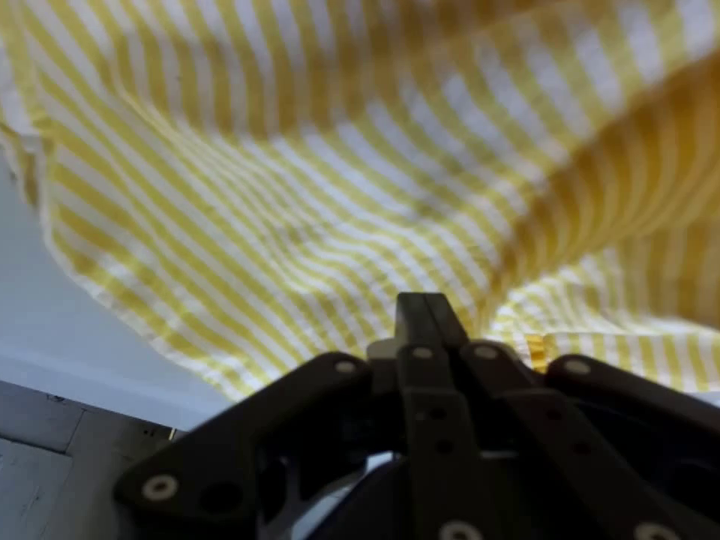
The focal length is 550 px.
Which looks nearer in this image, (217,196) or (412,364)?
(412,364)

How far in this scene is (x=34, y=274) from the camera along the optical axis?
21.5 centimetres

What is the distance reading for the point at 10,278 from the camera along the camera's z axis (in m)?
0.218

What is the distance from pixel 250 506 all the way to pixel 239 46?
10.5 cm

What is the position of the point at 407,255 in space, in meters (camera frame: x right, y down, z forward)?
(0.015, -0.005, 0.177)

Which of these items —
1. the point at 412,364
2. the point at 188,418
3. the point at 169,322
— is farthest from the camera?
the point at 188,418

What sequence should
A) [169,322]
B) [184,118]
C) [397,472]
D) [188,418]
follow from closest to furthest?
[397,472], [184,118], [169,322], [188,418]

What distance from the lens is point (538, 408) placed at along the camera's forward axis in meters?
0.102

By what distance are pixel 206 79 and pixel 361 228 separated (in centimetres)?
6.3

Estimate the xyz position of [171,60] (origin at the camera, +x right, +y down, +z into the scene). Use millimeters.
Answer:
(-47, -53, 135)

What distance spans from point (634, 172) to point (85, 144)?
0.491 ft

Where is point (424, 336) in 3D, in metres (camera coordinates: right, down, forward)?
(0.016, 0.017, 0.139)

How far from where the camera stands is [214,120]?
14.4cm

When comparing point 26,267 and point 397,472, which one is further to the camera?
point 26,267

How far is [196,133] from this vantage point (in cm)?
14.7

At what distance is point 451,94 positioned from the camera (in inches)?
5.42

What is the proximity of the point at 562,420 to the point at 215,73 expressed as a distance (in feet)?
0.367

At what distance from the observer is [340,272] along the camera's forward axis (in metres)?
0.185

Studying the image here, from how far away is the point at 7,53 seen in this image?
0.132 m

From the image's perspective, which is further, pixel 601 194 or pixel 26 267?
pixel 26 267

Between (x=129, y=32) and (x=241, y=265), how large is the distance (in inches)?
3.16

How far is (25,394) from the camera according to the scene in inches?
19.03

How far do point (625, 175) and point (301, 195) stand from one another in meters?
0.088
